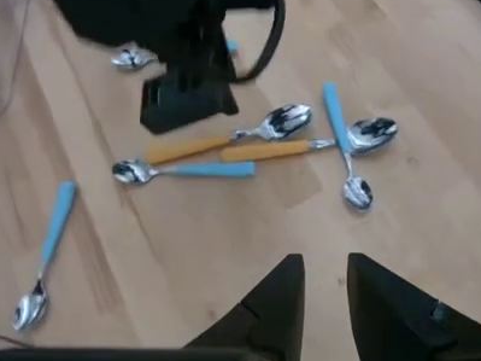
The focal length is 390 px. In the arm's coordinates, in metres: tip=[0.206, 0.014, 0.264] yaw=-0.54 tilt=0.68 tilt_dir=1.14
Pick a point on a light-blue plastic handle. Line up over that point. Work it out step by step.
Light-blue plastic handle: at (330, 89)
Going straight down, the gripper lands at: (322, 312)
Offset right in the picture ≈ 0.015 m
Offset up in the picture ≈ 0.245 m
Picture right, in the arm's axes = (cos(yaw), sin(yaw)) = (cos(-0.54), sin(-0.54)) = (0.858, -0.514)
Picture up, in the arm's axes = (-sin(yaw), cos(yaw)) = (0.514, 0.858)
Move = offset right · picture right + offset up · picture up = 0.015 · (0.858, -0.514) + 0.245 · (0.514, 0.858) = (0.139, 0.202) m
New position = tip + move = (0.206, 0.014) + (0.139, 0.202) = (0.345, 0.216) m
Length of the move = √(0.139² + 0.202²) = 0.245 m
Lined up before moving (within 0.02 m)? 0.245 ≥ 0.02, so no
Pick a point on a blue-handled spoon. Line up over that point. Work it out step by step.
Blue-handled spoon: at (31, 308)
Going straight down, the gripper lands at: (322, 312)
Offset right in the picture ≈ -0.285 m
Offset up in the picture ≈ 0.001 m
Picture right, in the arm's axes = (cos(yaw), sin(yaw)) = (cos(-0.54), sin(-0.54)) = (0.858, -0.514)
Picture up, in the arm's axes = (-sin(yaw), cos(yaw)) = (0.514, 0.858)
Move = offset right · picture right + offset up · picture up = -0.285 · (0.858, -0.514) + 0.001 · (0.514, 0.858) = (-0.244, 0.147) m
New position = tip + move = (0.206, 0.014) + (-0.244, 0.147) = (-0.038, 0.161) m
Length of the move = √((-0.244)² + 0.147²) = 0.285 m
Lined up before moving (within 0.02 m)? 0.285 ≥ 0.02, so no
